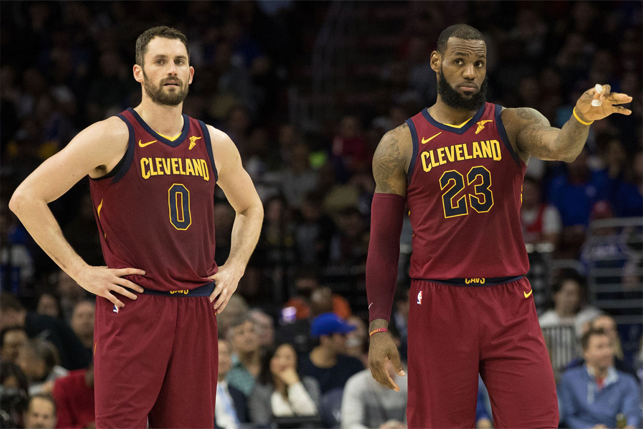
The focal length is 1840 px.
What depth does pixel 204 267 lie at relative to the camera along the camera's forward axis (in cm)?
999

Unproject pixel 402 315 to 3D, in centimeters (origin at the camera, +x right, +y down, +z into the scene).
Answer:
(98, 121, 2212)

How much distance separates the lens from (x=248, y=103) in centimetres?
3098

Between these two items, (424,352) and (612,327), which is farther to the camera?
(612,327)

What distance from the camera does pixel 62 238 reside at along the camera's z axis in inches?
380

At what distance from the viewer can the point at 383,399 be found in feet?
58.4

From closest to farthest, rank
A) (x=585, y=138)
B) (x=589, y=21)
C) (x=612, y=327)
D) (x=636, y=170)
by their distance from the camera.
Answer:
1. (x=585, y=138)
2. (x=612, y=327)
3. (x=636, y=170)
4. (x=589, y=21)

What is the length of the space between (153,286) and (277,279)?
14581 millimetres

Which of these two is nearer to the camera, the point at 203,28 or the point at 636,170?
the point at 636,170

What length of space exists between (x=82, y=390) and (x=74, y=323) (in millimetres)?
3240

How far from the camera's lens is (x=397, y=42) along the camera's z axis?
33.6 m

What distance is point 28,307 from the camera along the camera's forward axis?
23.2 m

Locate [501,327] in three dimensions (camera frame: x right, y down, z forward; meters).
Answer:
(0.96, 0.60, 9.82)

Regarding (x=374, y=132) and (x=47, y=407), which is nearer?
(x=47, y=407)

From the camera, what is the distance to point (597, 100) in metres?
9.02

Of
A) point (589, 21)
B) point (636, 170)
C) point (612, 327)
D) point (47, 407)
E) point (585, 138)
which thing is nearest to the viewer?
point (585, 138)

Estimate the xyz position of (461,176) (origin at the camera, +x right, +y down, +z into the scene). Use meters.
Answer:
(0.77, -0.21, 10.11)

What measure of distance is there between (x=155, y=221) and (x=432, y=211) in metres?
1.57

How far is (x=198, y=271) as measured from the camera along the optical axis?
32.5ft

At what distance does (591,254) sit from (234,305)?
5.46 m

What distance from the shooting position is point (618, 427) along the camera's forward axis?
17828 mm

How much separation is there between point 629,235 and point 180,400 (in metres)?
14.7

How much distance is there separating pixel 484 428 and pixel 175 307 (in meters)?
8.42
